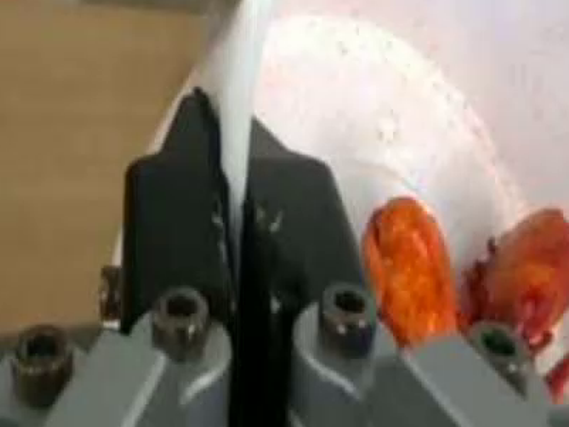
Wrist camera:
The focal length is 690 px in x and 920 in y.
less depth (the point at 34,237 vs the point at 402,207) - The point at 402,207
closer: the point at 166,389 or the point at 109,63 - The point at 166,389
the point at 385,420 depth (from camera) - 9.1 cm
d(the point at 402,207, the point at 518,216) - 6.5 cm
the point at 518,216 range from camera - 26.6 cm
